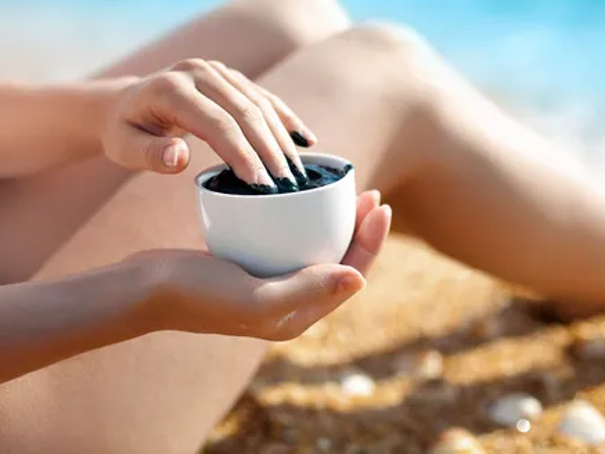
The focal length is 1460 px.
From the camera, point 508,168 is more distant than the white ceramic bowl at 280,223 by 12.1 inches.
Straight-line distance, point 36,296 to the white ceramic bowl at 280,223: 6.0 inches.
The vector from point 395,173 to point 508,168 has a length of 4.2 inches.
